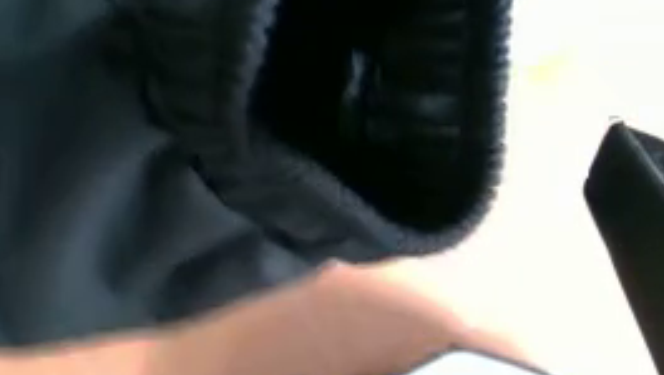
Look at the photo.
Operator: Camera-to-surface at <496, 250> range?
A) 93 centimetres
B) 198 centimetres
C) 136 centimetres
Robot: C)
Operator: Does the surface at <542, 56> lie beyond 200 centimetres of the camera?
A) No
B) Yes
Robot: A)
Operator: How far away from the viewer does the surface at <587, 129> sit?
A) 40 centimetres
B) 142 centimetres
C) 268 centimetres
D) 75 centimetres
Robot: B)
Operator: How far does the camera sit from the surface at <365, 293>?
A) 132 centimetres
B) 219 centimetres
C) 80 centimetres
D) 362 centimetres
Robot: A)
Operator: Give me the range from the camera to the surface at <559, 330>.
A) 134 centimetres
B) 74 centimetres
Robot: A)
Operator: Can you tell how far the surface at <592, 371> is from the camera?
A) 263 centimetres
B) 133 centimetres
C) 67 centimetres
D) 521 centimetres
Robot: B)
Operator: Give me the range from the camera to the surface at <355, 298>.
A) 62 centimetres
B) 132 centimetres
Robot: B)
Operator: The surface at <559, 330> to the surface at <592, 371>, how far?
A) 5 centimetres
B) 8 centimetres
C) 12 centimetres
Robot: B)
